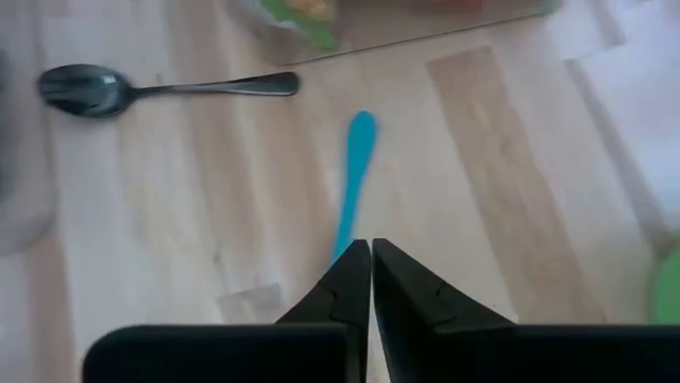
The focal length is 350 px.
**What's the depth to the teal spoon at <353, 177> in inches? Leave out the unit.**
8.8

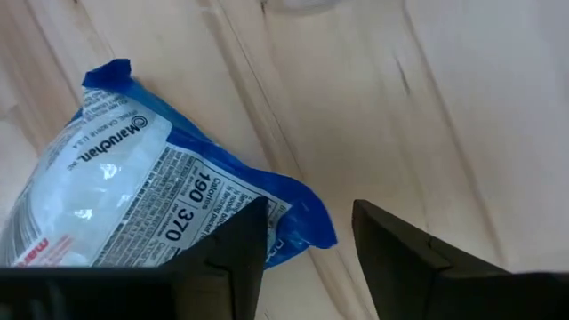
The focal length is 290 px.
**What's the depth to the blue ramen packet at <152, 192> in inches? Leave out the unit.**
3.8

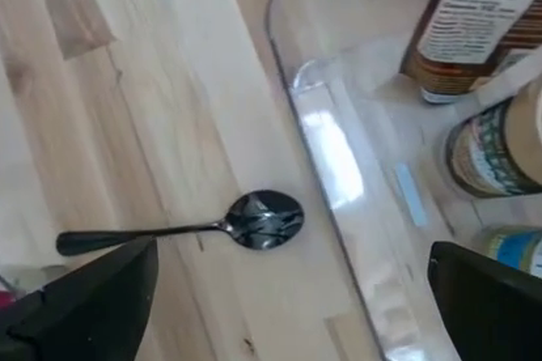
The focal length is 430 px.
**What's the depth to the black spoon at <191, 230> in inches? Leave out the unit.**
11.5

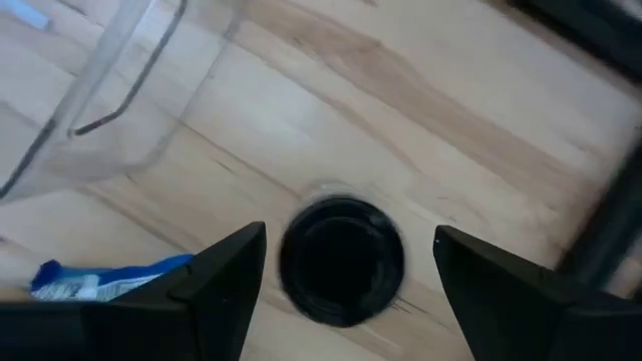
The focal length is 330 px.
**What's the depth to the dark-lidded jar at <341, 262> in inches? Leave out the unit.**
4.2

